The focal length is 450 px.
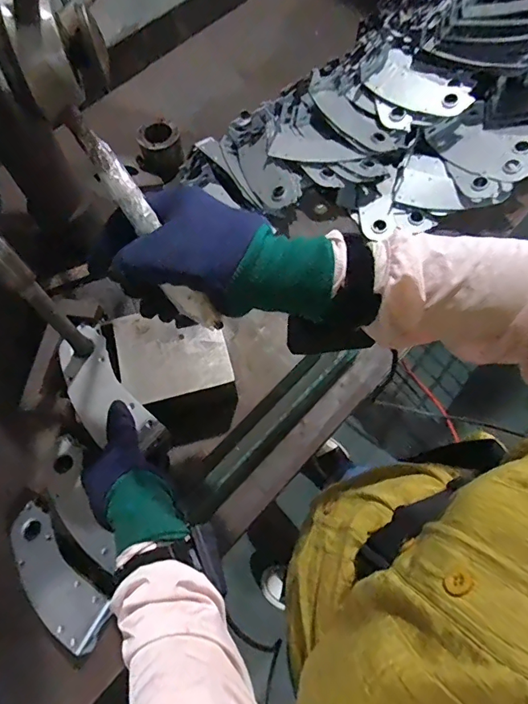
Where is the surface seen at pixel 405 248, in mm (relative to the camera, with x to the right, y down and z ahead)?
(94, -70, 305)

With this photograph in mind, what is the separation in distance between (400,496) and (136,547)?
228 mm

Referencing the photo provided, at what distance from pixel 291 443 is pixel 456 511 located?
39.9cm

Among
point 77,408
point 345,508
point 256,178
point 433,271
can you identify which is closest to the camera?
point 433,271

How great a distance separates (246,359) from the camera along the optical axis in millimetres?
617

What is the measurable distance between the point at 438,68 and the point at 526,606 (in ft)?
2.76

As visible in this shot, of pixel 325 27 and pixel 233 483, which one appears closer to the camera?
pixel 233 483

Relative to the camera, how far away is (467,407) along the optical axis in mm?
1481

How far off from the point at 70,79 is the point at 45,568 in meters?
0.54

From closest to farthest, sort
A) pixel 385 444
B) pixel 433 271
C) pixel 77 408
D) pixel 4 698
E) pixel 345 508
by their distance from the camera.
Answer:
pixel 433 271
pixel 345 508
pixel 77 408
pixel 4 698
pixel 385 444

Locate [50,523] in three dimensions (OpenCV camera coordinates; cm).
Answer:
(-27.2, 21.7, 57.7)

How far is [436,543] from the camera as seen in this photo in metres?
0.25

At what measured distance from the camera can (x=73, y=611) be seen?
532 mm

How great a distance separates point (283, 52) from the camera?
0.97m

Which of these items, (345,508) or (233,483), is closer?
(345,508)

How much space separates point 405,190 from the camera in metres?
0.76

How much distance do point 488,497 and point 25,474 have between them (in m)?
0.58

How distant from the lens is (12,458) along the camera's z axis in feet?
2.06

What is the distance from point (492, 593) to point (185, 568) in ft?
0.84

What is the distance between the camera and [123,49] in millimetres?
1299

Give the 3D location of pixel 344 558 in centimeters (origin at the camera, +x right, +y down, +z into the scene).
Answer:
(6.1, 15.8, 36.2)

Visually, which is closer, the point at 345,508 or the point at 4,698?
the point at 345,508

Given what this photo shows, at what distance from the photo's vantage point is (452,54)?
73.3cm
